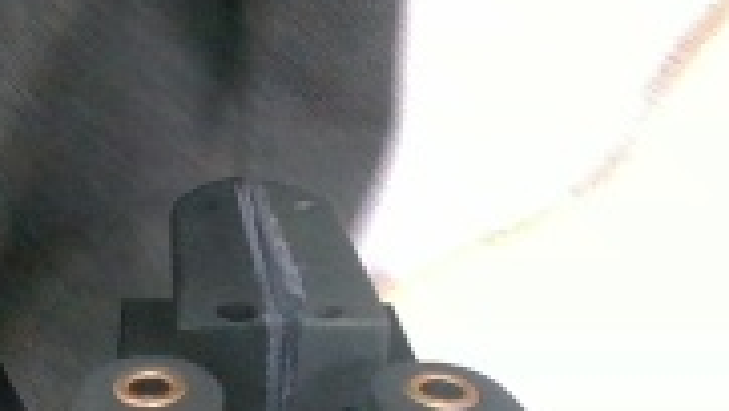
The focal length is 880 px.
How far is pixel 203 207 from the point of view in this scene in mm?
113

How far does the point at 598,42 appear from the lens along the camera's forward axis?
22.6 cm

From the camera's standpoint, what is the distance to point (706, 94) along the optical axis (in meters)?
0.230

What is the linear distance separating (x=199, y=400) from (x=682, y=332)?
0.139 m

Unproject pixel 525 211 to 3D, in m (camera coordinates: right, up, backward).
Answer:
(0.033, -0.002, -0.196)

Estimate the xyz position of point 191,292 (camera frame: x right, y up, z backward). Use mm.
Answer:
(-18, -9, -89)

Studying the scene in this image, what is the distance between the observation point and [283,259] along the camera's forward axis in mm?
97

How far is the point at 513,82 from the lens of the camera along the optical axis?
0.213 metres

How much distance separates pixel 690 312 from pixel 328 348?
5.03 inches

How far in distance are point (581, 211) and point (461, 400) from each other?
12.8 centimetres

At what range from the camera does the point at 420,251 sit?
0.182m

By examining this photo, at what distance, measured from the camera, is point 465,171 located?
0.196 meters

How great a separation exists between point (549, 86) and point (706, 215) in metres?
0.044

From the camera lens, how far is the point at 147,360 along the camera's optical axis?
0.078m

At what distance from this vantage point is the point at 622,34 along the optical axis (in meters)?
0.230

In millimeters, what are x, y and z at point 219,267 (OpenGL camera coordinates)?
(-16, -7, -94)
